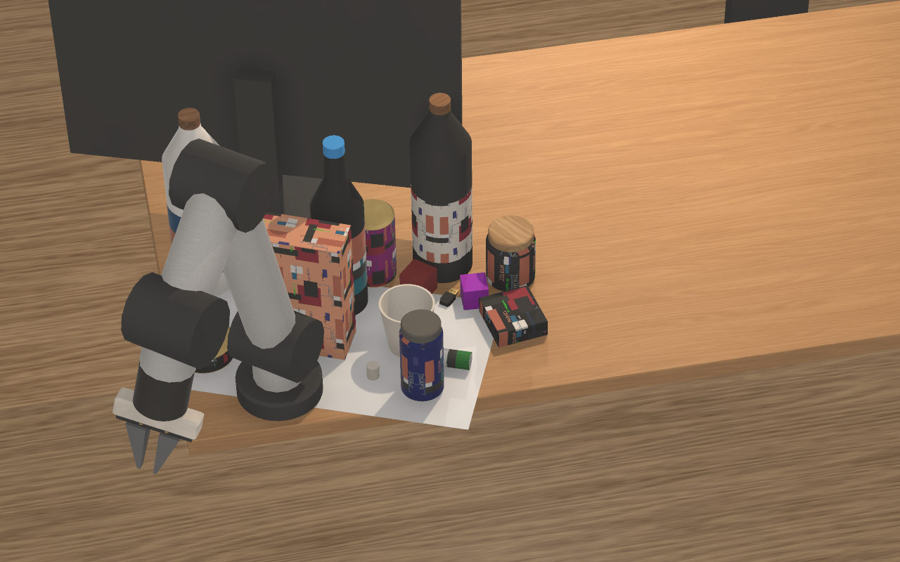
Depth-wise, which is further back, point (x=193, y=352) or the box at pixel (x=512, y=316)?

box at pixel (x=512, y=316)

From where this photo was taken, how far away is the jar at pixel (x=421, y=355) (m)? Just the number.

3.58

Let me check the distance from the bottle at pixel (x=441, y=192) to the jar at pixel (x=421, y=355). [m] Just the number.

0.26

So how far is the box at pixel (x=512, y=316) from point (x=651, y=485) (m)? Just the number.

1.02

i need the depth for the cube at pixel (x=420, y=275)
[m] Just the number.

3.78

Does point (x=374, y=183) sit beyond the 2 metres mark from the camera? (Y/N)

Y.

